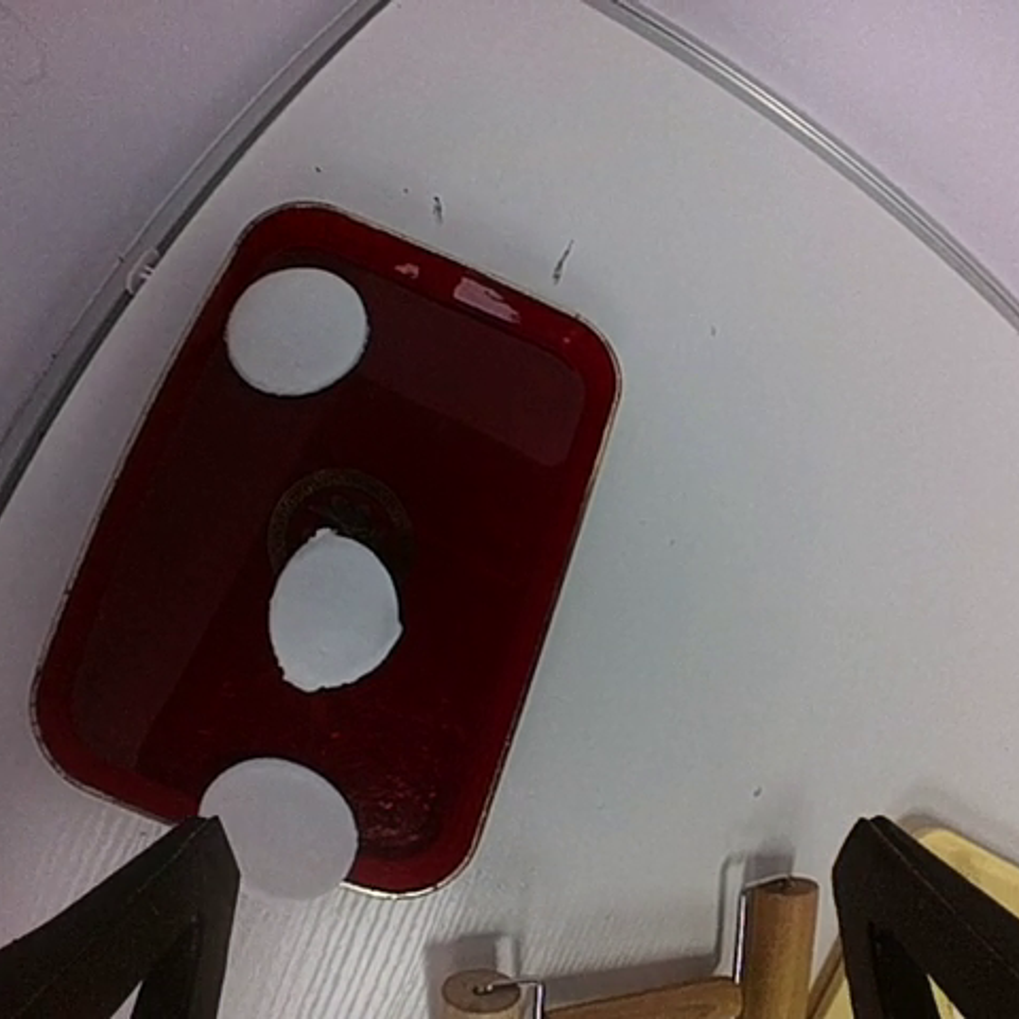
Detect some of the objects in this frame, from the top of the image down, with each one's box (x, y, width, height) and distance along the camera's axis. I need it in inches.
1. dark red tray: [34, 206, 584, 688], 11.4 in
2. white round disc: [225, 267, 144, 130], 10.5 in
3. white round disc: [270, 531, 131, 161], 10.0 in
4. white round disc: [200, 758, 159, 142], 8.8 in
5. wooden rolling pin: [739, 877, 80, 142], 10.7 in

